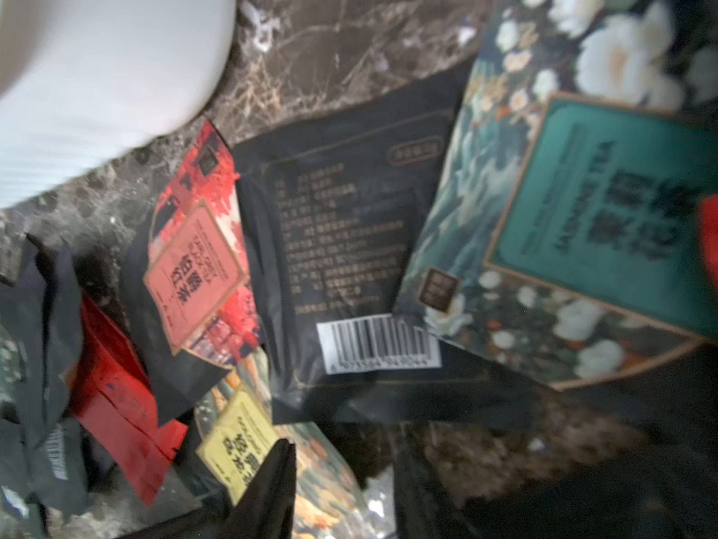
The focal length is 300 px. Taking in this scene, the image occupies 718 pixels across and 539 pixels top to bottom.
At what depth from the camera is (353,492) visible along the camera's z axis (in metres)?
0.10

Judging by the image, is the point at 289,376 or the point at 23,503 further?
the point at 23,503

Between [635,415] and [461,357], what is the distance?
3.8 cm

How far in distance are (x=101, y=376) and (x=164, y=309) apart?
0.05 metres

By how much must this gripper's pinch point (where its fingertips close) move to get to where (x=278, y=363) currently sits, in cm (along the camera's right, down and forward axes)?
(-2.3, -2.1, 1.1)

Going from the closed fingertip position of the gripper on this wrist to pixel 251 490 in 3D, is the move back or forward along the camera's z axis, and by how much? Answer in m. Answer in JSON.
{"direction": "back", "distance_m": 0.028}

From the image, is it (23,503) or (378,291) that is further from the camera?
(23,503)

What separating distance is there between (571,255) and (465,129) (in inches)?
1.48

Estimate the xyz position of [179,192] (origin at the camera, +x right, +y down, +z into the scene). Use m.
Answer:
(-0.075, -0.030, 0.122)

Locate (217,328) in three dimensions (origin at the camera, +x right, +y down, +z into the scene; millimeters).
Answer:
(-56, 22, 116)

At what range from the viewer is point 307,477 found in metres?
0.11

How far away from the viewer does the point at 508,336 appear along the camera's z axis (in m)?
0.08

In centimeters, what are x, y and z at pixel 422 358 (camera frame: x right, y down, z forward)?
(1.8, 2.4, 8.9)

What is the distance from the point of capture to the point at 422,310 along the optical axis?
87 mm

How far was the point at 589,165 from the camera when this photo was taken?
0.07m

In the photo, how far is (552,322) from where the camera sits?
0.245 feet

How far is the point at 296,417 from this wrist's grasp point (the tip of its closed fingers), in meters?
0.02

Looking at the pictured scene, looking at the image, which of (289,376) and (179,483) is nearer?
(289,376)

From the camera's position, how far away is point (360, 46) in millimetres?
92

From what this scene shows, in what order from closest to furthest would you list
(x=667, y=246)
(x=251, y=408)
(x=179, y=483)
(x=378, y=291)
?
(x=667, y=246), (x=378, y=291), (x=251, y=408), (x=179, y=483)

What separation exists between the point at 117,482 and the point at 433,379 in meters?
0.19

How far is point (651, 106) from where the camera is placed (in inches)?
2.56

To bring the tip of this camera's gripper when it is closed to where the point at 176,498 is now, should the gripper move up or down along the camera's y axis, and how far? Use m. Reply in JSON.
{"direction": "down", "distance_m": 0.054}

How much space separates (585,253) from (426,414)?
0.06 meters

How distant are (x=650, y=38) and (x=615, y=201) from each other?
0.102ft

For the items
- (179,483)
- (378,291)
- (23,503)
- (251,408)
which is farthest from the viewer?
(23,503)

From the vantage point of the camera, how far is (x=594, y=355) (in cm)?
7.3
